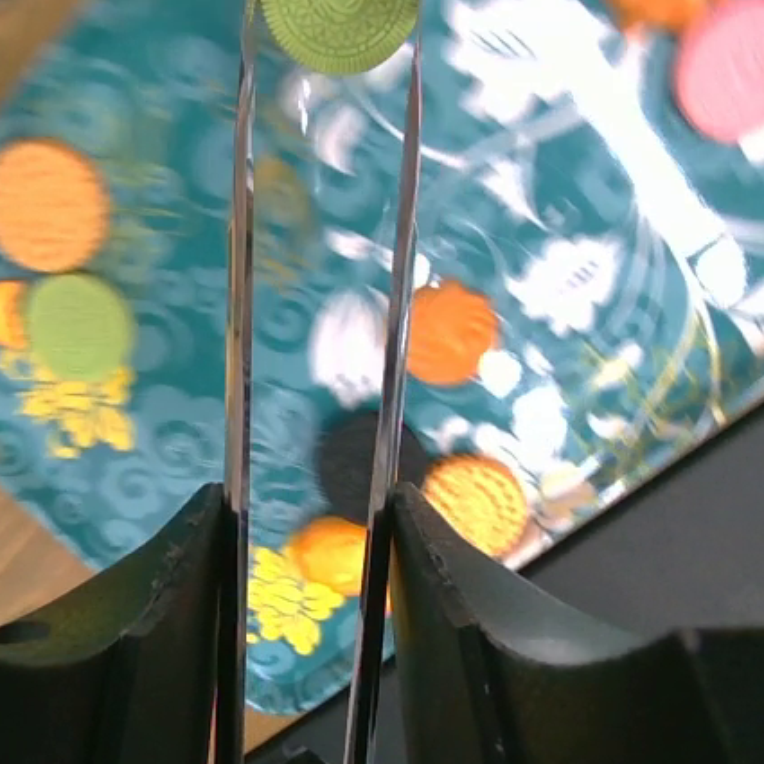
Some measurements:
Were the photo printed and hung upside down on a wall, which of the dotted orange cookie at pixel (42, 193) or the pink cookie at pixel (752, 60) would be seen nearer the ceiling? The dotted orange cookie
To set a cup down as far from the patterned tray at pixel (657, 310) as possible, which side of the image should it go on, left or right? Left
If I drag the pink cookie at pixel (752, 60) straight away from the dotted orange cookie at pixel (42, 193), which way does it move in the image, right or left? Right
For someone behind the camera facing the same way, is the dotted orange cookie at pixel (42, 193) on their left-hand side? Yes
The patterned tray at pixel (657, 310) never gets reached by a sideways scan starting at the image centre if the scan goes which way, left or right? Left
